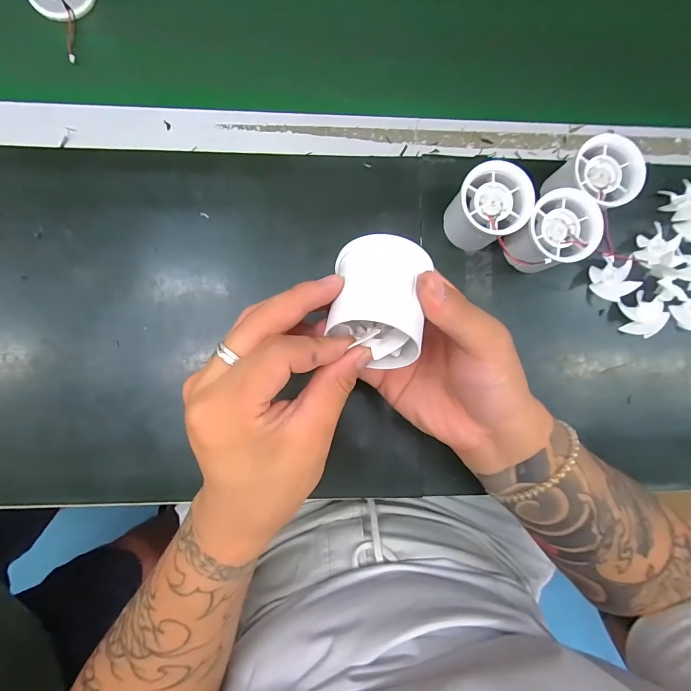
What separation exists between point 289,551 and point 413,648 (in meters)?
0.16

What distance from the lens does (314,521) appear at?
0.40 m

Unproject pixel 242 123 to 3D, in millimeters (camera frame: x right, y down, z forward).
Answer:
(-91, -196, 316)

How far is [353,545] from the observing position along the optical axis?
1.179 feet

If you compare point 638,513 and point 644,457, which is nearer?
point 638,513

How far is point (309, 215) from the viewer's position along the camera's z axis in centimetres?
32.2

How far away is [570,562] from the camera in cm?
26.5

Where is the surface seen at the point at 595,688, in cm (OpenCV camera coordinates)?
(15.1, 20.7, 21.6)

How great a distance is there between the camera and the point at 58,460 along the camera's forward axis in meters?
0.29

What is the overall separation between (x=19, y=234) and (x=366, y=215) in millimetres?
296

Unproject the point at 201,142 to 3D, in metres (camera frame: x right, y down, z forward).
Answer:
(-0.126, -0.178, 0.313)

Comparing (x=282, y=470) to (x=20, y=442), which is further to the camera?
(x=20, y=442)

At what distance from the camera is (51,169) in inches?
11.98

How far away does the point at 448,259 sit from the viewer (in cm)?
31.7

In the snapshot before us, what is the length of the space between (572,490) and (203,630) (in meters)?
0.25

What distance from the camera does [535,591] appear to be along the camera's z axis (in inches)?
16.79

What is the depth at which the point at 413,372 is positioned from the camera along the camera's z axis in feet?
0.79

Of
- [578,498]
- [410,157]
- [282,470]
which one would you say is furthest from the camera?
[410,157]

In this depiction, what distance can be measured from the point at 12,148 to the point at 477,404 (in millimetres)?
422

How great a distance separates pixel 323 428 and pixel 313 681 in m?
0.20

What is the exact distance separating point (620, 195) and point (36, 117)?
19.33 inches

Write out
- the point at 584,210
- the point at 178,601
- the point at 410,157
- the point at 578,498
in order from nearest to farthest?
the point at 178,601, the point at 578,498, the point at 584,210, the point at 410,157

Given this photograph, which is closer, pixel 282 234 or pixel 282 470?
pixel 282 470
